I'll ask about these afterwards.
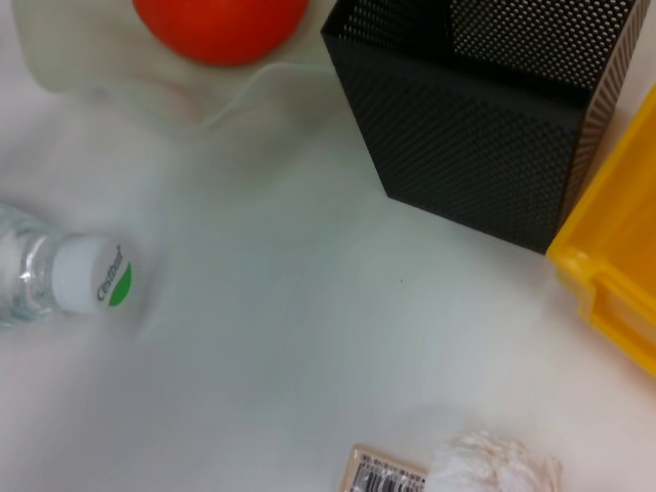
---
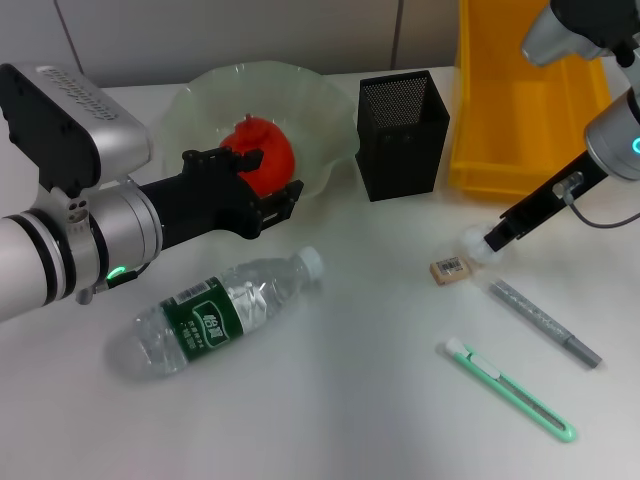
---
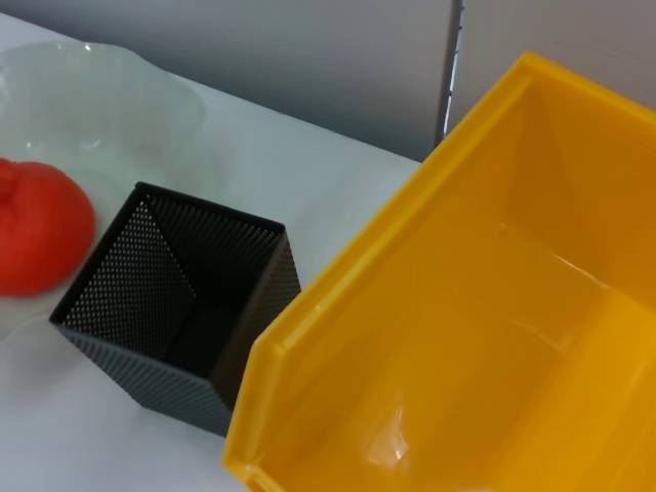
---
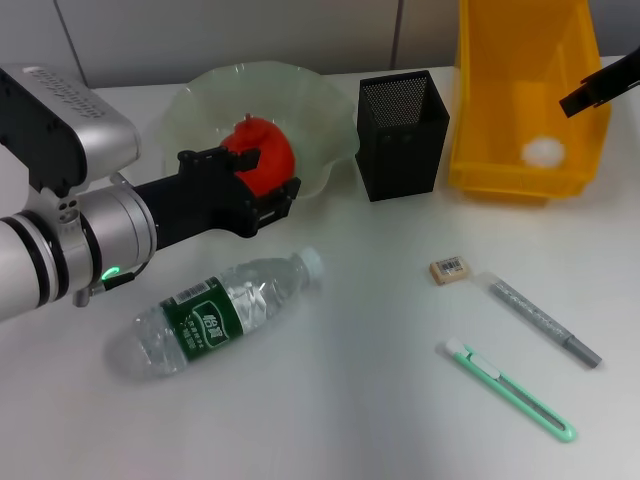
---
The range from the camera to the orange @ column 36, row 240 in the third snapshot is 13.5in.
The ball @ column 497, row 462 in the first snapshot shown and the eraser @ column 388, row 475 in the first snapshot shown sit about 1.5in from each other.
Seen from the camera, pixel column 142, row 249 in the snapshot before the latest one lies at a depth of 11.3in.
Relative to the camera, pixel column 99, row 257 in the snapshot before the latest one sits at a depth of 10.2in.
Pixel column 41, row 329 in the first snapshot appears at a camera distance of 11.2in.
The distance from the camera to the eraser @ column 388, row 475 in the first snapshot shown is 8.9in.
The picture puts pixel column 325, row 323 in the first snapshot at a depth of 10.0in.
